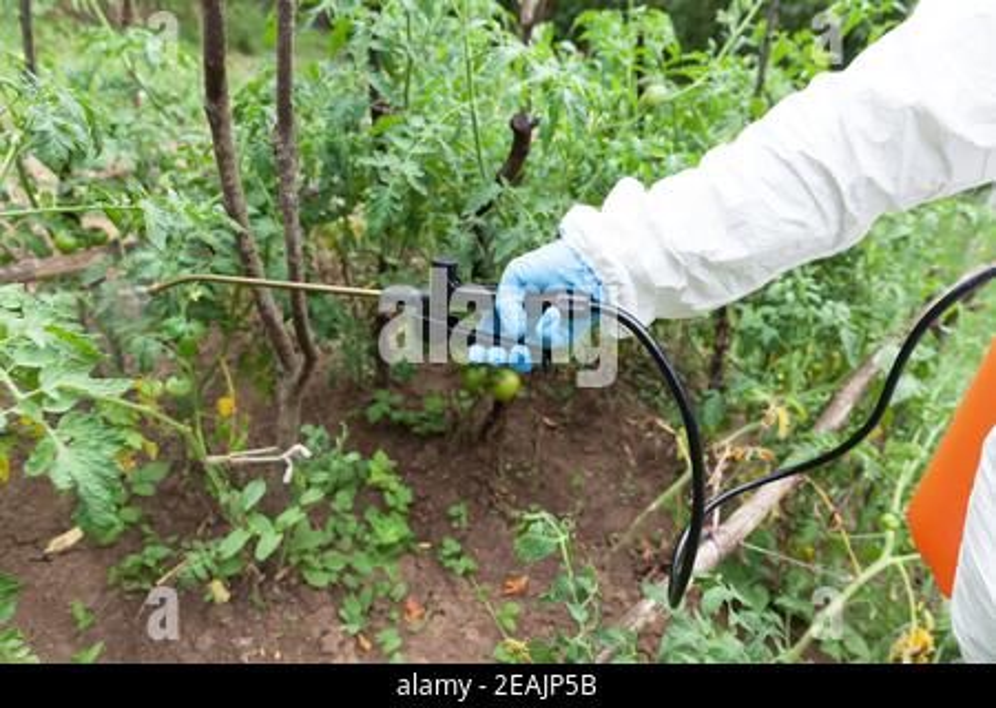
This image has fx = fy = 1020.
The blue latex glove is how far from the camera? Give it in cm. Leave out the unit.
90.8
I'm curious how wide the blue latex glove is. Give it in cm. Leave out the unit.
8.2
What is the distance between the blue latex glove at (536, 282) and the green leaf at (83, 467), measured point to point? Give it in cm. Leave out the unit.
40.5
